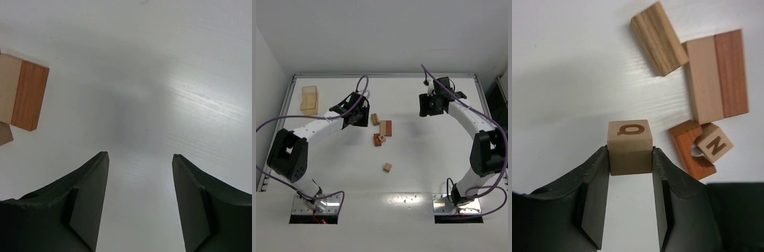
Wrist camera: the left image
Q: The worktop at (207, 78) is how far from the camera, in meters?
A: The z-distance from the camera to the worktop at (207, 78) is 0.258 m.
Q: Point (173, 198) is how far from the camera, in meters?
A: The z-distance from the camera to point (173, 198) is 0.297 m.
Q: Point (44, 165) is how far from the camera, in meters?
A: The z-distance from the camera to point (44, 165) is 0.316 m.
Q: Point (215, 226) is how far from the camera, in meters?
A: The z-distance from the camera to point (215, 226) is 0.061 m.
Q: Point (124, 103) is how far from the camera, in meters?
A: The z-distance from the camera to point (124, 103) is 0.280 m.
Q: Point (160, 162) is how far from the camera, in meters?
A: The z-distance from the camera to point (160, 162) is 0.290 m.
